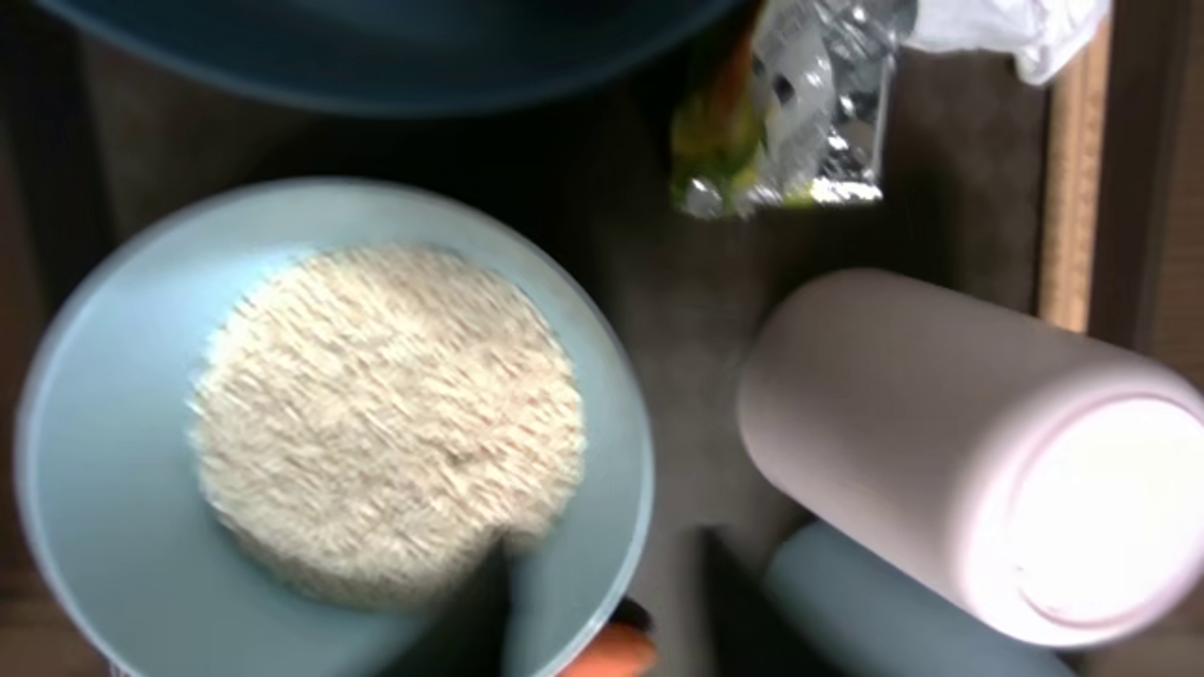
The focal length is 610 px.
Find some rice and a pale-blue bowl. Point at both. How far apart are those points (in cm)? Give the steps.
Rice: pixel (386, 435), depth ≈ 15.2 cm
Pale-blue bowl: pixel (174, 602), depth ≈ 13.3 cm
Gap in the image plane ≈ 5.3 cm
Depth gap = 15.2 - 13.3 = 1.9 cm
Straight-line distance = √(gap in the image plane² + depth gap²) = √(5.3² + 1.9²) = 5.6 cm
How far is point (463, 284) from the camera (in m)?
0.15
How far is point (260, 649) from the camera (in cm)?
13.6
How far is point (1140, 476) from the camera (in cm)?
10.5
